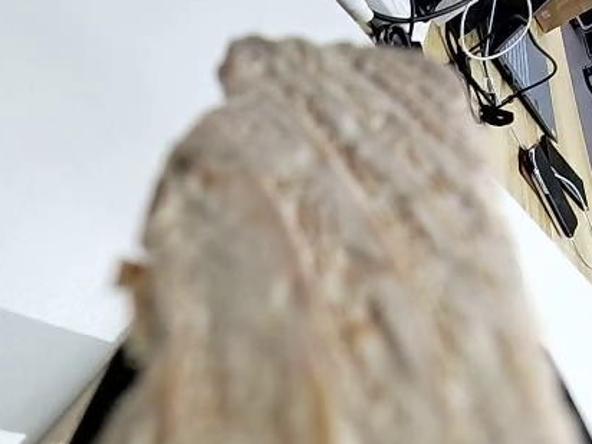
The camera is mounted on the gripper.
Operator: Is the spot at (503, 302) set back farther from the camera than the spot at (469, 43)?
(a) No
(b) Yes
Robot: (a)
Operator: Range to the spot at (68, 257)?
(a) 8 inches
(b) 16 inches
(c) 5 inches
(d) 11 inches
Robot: (a)
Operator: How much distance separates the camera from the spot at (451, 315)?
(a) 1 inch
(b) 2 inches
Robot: (b)
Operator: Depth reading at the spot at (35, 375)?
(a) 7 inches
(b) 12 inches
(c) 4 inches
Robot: (a)
